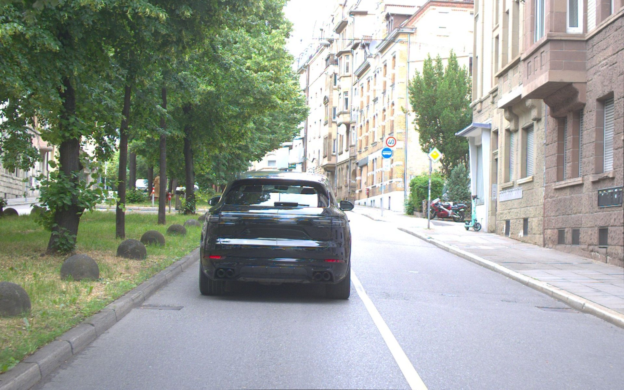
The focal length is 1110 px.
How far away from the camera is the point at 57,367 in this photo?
28.4ft

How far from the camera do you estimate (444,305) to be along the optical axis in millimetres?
14794

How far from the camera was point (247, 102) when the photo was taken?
37.0 meters

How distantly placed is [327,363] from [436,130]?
52.7 meters

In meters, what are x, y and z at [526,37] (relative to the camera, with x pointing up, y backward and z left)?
(4.27, -31.26, -6.06)

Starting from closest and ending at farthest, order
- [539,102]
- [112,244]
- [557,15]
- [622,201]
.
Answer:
1. [112,244]
2. [622,201]
3. [557,15]
4. [539,102]

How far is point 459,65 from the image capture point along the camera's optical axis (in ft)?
202

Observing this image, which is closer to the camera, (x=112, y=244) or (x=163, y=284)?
(x=163, y=284)

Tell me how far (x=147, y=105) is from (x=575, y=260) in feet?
33.1

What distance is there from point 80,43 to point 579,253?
14005 mm

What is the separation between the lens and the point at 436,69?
62.6 metres

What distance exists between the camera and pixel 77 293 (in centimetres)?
1273

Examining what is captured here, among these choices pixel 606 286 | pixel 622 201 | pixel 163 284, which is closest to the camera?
pixel 163 284

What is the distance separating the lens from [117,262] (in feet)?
56.6

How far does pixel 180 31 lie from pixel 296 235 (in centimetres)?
498

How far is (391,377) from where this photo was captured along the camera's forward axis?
29.1 feet

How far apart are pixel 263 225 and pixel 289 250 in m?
0.43

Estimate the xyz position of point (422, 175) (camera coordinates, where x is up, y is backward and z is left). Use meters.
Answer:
(0.88, -64.31, -6.52)

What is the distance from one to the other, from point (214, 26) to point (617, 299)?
748 centimetres

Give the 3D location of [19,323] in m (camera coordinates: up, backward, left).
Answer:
(-1.20, -10.18, 2.65)

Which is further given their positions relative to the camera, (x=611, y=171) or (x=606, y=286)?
(x=611, y=171)

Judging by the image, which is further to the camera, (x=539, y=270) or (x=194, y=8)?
(x=539, y=270)

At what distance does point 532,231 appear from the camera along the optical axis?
3179cm
